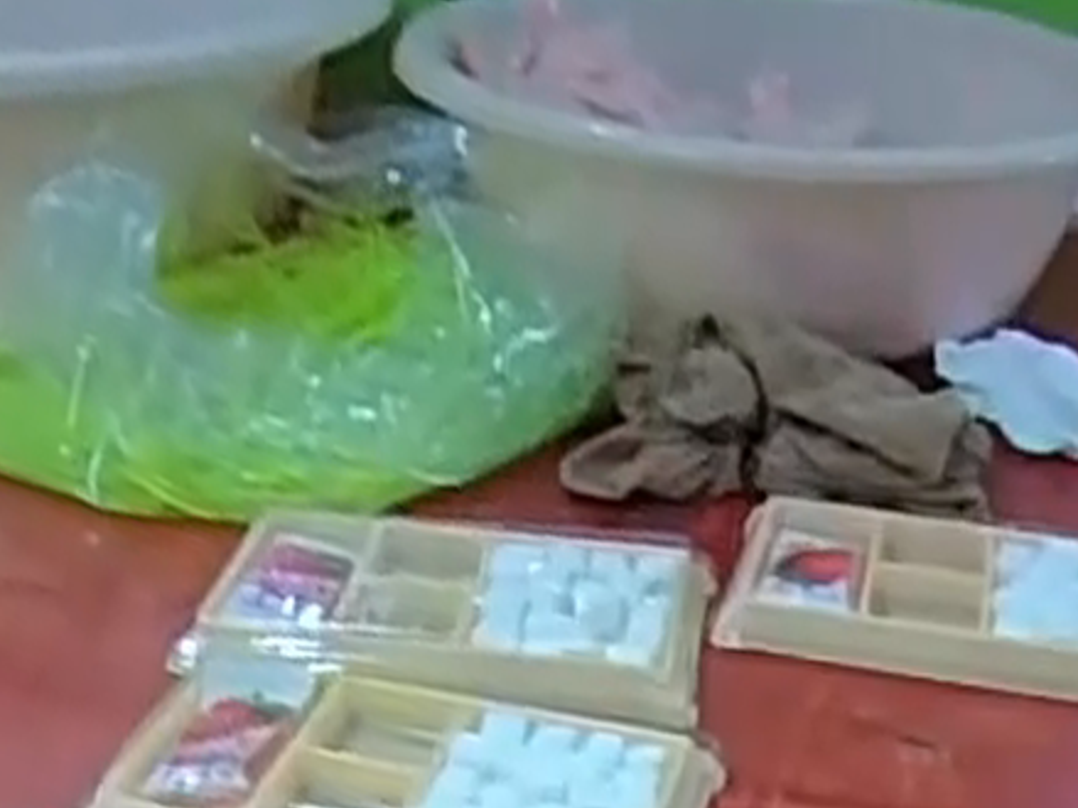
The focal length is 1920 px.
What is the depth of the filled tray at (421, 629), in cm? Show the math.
Opposite edges: (228, 561), (700, 646)
True size ≈ 13.2 cm
Size in the image = √((700 - 228)² + (646 - 561)²) = 480 px
Depth = focal length × true size / size in the image = 1920 × 13.2 / 480 = 52.8 cm
